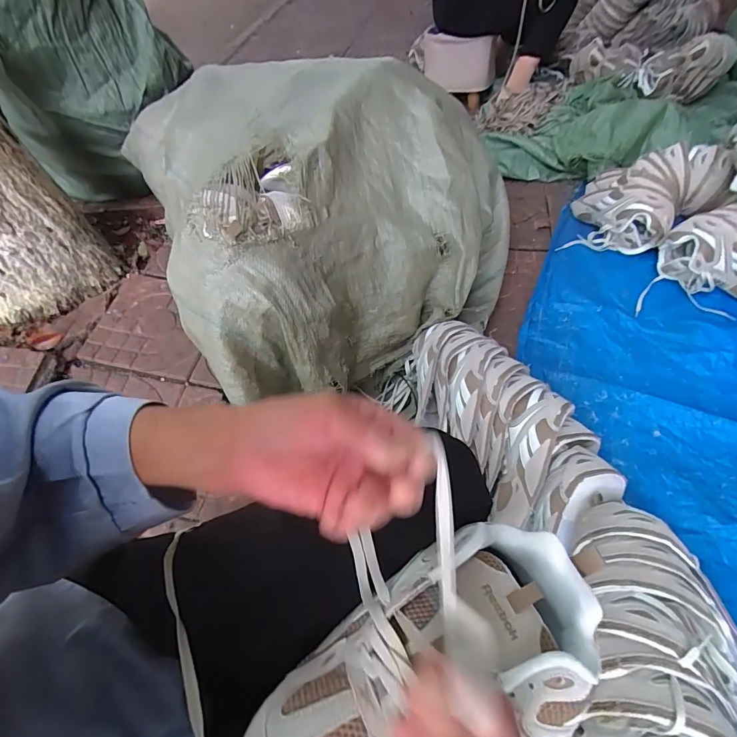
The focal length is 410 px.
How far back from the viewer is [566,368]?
2.704 feet

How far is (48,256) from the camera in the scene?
0.911m

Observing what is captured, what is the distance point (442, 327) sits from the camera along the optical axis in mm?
756

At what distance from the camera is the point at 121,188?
1251mm

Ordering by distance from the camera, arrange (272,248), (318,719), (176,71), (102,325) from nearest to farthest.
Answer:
(318,719) → (272,248) → (102,325) → (176,71)

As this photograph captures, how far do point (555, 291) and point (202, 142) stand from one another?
797 mm

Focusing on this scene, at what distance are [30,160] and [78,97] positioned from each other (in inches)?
11.73

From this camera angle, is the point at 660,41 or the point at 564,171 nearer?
the point at 564,171

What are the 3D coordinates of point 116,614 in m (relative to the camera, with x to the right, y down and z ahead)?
(-0.196, 0.192, 0.320)

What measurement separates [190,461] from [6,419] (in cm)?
13.0

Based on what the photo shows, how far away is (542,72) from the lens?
1818 mm

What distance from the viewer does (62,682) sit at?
27.7 centimetres

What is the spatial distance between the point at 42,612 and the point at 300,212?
0.562 meters

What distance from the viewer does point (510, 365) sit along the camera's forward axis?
2.251 ft

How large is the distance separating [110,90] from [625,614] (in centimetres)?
150.0

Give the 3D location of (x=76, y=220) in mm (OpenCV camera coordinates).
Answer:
(-682, -346, 956)

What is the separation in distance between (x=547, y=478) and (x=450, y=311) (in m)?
0.341

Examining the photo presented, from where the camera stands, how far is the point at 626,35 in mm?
1843

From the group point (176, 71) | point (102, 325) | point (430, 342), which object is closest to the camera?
point (430, 342)

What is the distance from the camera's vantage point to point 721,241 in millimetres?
812

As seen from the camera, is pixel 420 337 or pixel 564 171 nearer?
pixel 420 337

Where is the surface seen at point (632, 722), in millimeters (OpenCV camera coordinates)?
(269, 362, 419)

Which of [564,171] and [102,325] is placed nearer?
[102,325]
